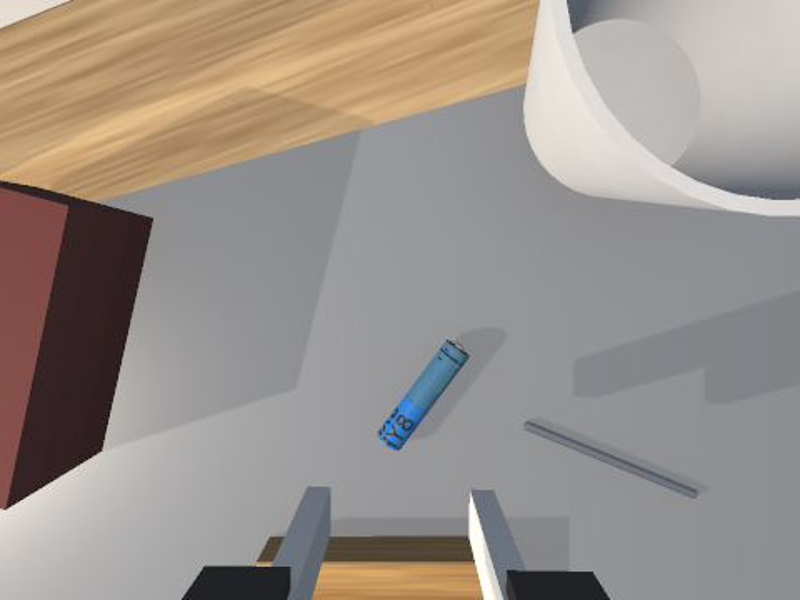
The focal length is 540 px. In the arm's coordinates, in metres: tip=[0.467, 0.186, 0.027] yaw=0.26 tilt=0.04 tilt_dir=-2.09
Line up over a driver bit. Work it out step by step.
Driver bit: pixel (610, 459)
Spot straight below the gripper: (405, 448)
Error right in the picture ≈ 0.077 m
Error up in the picture ≈ -0.001 m
Picture right, in the arm's axes = (cos(yaw), sin(yaw)) = (cos(0.26), sin(0.26)) = (0.966, 0.257)
Picture up, in the arm's axes = (-sin(yaw), cos(yaw)) = (-0.257, 0.966)
Move = error right × picture right + error up × picture up = 0.077 × (0.966, 0.257) + (-0.001) × (-0.257, 0.966) = (0.075, 0.019) m
Target = tip + move = (0.467, 0.186) + (0.075, 0.019) = (0.542, 0.205) m
Distance to move = √(0.075² + 0.019²) = 0.077 m
Lined up to begin with (within 0.02 m)? 0.077 ≥ 0.02, so no
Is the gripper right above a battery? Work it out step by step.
Battery: pixel (422, 395)
Spot straight below the gripper: (405, 448)
Error right in the picture ≈ 0.006 m
Error up in the picture ≈ 0.023 m
Picture right, in the arm's axes = (cos(yaw), sin(yaw)) = (cos(0.26), sin(0.26)) = (0.966, 0.257)
Picture up, in the arm's axes = (-sin(yaw), cos(yaw)) = (-0.257, 0.966)
Move = error right × picture right + error up × picture up = 0.006 × (0.966, 0.257) + 0.023 × (-0.257, 0.966) = (0.000, 0.024) m
Target = tip + move = (0.467, 0.186) + (0.000, 0.024) = (0.467, 0.210) m
Distance to move = √(0.000² + 0.024²) = 0.024 m
Lined up (within 0.02 m)? 0.024 ≥ 0.02, so no
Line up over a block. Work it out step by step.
Block: pixel (392, 569)
Spot straight below the gripper: (405, 448)
Error right in the picture ≈ -0.004 m
Error up in the picture ≈ -0.037 m
Picture right, in the arm's axes = (cos(yaw), sin(yaw)) = (cos(0.26), sin(0.26)) = (0.966, 0.257)
Picture up, in the arm's axes = (-sin(yaw), cos(yaw)) = (-0.257, 0.966)
Move = error right × picture right + error up × picture up = -0.004 × (0.966, 0.257) + (-0.037) × (-0.257, 0.966) = (0.006, -0.037) m
Target = tip + move = (0.467, 0.186) + (0.006, -0.037) = (0.473, 0.149) m
Distance to move = √(0.006² + (-0.037)²) = 0.037 m
Lined up to begin with (within 0.02 m)? 0.037 ≥ 0.02, so no
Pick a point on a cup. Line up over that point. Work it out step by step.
Cup: pixel (737, 100)
Spot straight below the gripper: (405, 448)
Error right in the picture ≈ 0.104 m
Error up in the picture ≈ 0.124 m
Picture right, in the arm's axes = (cos(yaw), sin(yaw)) = (cos(0.26), sin(0.26)) = (0.966, 0.257)
Picture up, in the arm's axes = (-sin(yaw), cos(yaw)) = (-0.257, 0.966)
Move = error right × picture right + error up × picture up = 0.104 × (0.966, 0.257) + 0.124 × (-0.257, 0.966) = (0.069, 0.147) m
Target = tip + move = (0.467, 0.186) + (0.069, 0.147) = (0.536, 0.333) m
Distance to move = √(0.069² + 0.147²) = 0.162 m
Lined up to begin with (within 0.02 m)? 0.162 ≥ 0.02, so no
